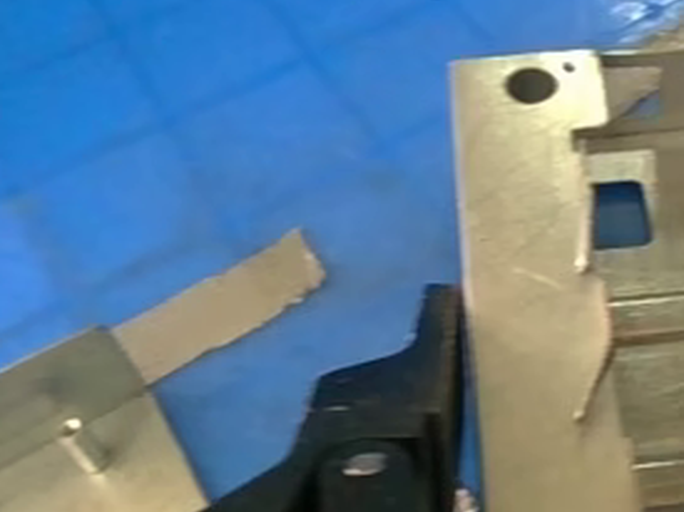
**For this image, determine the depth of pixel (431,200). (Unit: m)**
It's about 0.220 m away.

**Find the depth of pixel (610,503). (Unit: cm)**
Close to 13.9 cm.

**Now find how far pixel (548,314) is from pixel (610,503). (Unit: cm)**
It's about 3.1 cm.

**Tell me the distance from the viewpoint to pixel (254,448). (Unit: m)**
Estimated at 0.196 m.

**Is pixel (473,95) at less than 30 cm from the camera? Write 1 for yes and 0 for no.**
1

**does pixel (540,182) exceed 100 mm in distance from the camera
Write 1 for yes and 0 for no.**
1

